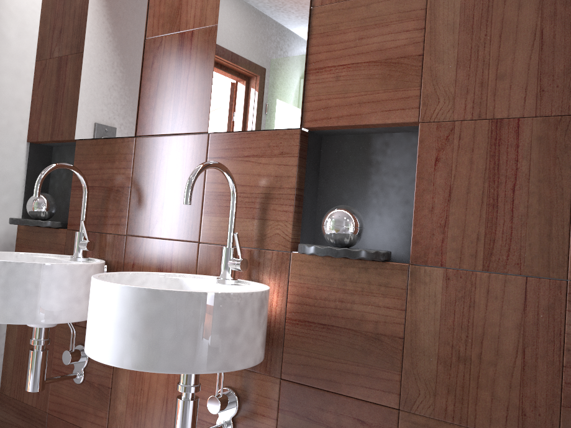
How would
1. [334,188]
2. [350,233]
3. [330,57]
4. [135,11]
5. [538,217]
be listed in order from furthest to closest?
1. [135,11]
2. [334,188]
3. [330,57]
4. [350,233]
5. [538,217]

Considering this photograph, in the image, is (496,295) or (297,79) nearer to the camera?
(496,295)

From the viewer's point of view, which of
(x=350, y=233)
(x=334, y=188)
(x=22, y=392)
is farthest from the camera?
(x=22, y=392)

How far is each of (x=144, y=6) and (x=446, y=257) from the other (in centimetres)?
127

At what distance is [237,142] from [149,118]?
1.23ft

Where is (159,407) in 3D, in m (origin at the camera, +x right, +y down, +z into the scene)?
(-0.37, 0.56, 1.62)

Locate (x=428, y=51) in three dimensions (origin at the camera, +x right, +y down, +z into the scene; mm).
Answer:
(322, -367, 1233)

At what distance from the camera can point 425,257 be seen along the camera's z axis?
1.20 metres

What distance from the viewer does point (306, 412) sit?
4.40 ft

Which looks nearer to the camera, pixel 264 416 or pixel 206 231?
pixel 264 416

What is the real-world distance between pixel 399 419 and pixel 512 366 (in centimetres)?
28

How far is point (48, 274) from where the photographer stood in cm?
151

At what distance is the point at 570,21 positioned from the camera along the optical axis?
1.07 meters

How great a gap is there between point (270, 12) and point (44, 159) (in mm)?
1204

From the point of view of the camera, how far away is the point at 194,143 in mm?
1620

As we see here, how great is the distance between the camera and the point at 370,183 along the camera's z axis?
1418 millimetres

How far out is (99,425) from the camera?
1754mm

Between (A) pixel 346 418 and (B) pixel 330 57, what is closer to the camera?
(A) pixel 346 418

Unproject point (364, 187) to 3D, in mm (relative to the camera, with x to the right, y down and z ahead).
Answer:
(205, -69, 1427)

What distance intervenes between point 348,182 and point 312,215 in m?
0.13

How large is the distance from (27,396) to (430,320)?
153 cm

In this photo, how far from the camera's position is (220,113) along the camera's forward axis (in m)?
1.57

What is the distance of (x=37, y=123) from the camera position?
2.09 meters
